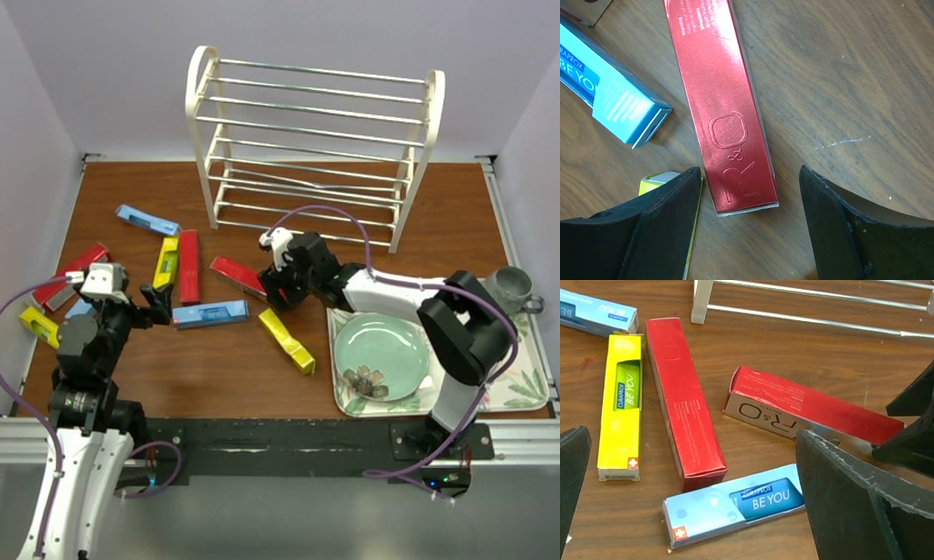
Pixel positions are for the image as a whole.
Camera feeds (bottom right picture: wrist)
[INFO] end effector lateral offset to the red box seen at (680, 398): 2.0cm left
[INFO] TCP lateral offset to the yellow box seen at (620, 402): 8.1cm left
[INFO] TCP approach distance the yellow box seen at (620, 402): 13.8cm
